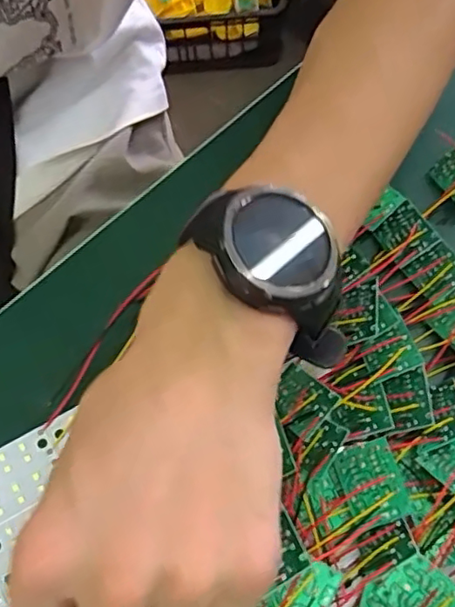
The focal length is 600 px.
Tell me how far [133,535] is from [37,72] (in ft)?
1.180

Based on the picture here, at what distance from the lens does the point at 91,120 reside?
0.468 meters

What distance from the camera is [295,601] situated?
0.801 ft

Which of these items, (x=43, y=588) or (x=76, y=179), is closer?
(x=43, y=588)

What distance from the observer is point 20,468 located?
0.286m

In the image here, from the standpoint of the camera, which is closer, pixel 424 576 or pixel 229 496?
pixel 229 496

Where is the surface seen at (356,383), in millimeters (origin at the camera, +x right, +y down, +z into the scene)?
(63, 39, 284)

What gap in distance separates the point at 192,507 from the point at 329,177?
0.138 m

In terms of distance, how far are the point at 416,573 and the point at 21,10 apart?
34.3 cm

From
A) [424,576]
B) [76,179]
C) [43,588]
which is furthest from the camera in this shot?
[76,179]

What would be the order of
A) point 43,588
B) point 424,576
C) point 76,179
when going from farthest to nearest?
point 76,179
point 424,576
point 43,588

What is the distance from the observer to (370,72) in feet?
0.825

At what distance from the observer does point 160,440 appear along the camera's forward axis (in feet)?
0.628

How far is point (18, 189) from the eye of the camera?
0.444m

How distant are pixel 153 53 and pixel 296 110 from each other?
11.07 inches

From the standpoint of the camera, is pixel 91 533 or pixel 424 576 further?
pixel 424 576

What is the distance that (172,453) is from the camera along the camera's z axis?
0.621 feet

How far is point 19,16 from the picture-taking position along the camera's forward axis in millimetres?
340

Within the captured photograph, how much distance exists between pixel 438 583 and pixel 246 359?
0.127 m

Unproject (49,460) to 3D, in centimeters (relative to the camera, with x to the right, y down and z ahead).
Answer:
(-8.4, 7.5, 28.7)

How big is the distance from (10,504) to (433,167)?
0.924 ft

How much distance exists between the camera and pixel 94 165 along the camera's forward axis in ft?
1.416

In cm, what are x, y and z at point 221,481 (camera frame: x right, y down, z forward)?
(-0.2, 5.7, 18.9)
